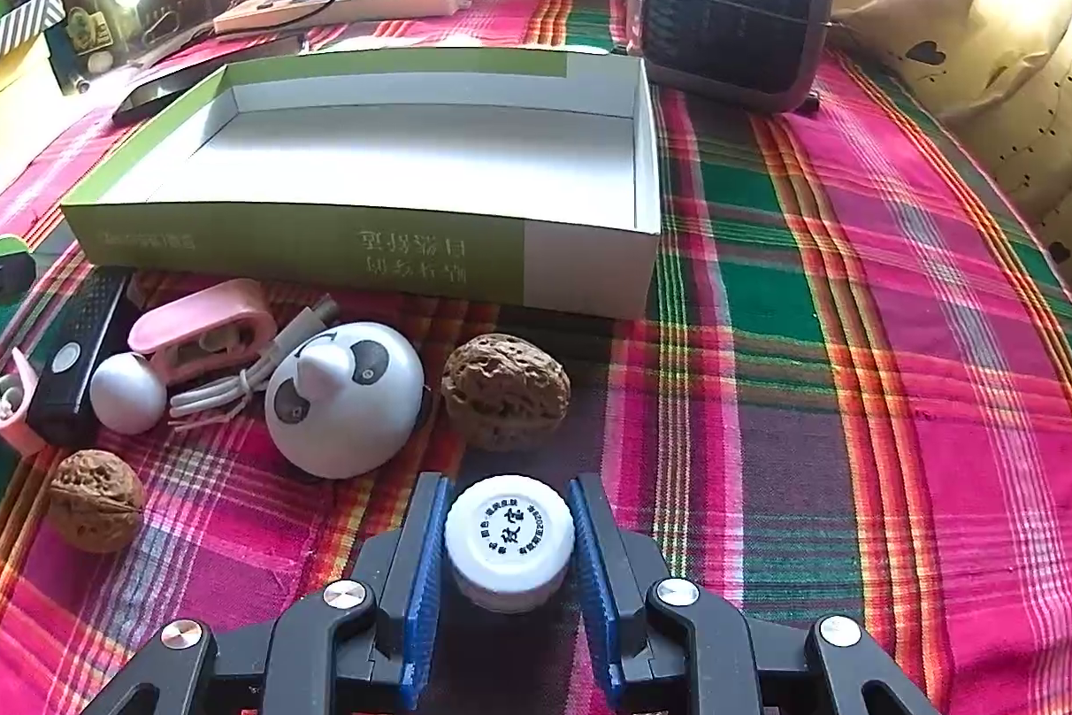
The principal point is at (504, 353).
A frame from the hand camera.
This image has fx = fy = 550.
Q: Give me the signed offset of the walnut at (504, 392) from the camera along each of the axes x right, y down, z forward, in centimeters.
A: (0.0, 0.9, 12.7)
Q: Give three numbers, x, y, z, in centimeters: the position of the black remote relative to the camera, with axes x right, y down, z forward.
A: (-13.8, -1.0, 14.8)
